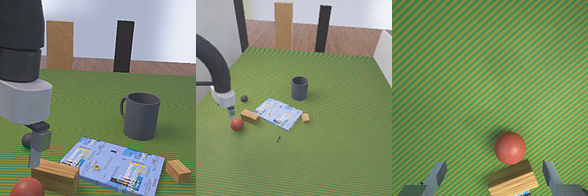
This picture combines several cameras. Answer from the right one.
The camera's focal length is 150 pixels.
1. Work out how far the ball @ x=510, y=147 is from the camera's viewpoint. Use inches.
9.6 inches
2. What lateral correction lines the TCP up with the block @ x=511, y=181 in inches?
0.9 inches to the right
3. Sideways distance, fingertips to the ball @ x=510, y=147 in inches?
0.7 inches to the right
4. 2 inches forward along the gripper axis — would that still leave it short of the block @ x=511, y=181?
Yes
